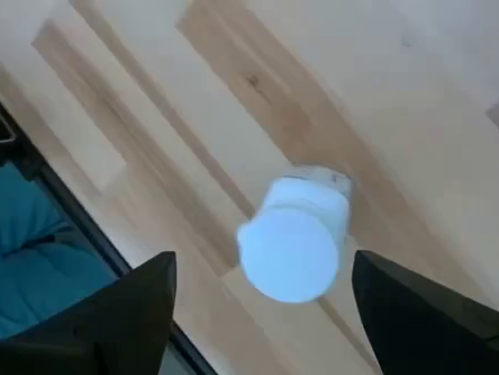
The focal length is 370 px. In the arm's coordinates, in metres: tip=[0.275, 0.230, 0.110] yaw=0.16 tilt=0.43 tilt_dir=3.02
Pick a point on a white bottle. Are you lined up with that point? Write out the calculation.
White bottle: at (291, 238)
Where the gripper would land: (289, 238)
Offset right in the image ~ 0.000 m
Offset up in the image ~ 0.000 m
Image right, in the arm's axes = (cos(yaw), sin(yaw)) = (cos(0.16), sin(0.16)) = (0.987, 0.159)
Image up, in the arm's axes = (-sin(yaw), cos(yaw)) = (-0.159, 0.987)
Move = offset right * image right + offset up * image up = 0.000 * (0.987, 0.159) + 0.000 * (-0.159, 0.987) = (0.000, 0.000) m
New position = tip + move = (0.275, 0.230) + (0.000, 0.000) = (0.275, 0.230) m
Length of the move = sqrt(0.000**2 + 0.000**2) = 0.000 m
Lined up (within 0.02 m)? 0.000 < 0.02, so yes
